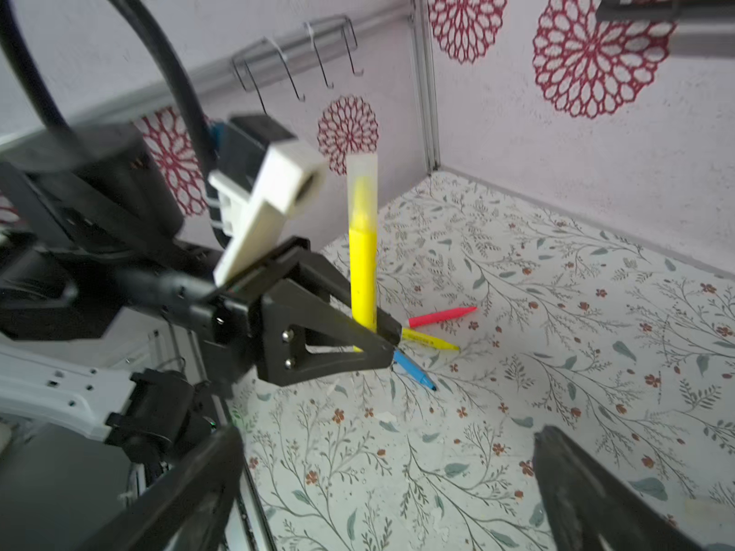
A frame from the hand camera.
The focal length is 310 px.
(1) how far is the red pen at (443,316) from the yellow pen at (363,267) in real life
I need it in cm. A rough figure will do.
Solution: Roughly 38cm.
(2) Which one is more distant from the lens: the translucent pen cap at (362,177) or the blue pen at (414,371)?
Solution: The blue pen.
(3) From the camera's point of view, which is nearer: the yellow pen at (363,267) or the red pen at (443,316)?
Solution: The yellow pen.
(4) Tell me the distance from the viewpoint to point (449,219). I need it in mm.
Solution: Roughly 698mm.
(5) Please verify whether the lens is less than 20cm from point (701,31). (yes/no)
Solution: No.
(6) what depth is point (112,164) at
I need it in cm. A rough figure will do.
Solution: Roughly 17cm.
